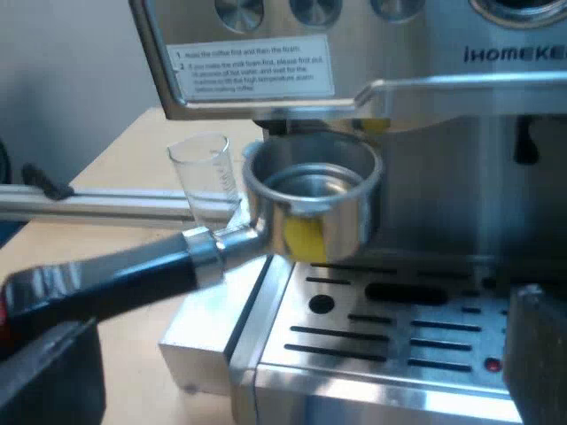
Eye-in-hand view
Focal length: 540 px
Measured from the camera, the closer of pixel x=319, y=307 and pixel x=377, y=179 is pixel x=377, y=179.
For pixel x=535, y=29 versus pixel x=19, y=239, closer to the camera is pixel x=535, y=29.
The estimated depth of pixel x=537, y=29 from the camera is 19 cm.
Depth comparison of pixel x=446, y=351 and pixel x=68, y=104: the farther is pixel x=68, y=104.
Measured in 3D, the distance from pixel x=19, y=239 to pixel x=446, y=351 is 49 cm.
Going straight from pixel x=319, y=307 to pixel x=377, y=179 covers 16 cm.
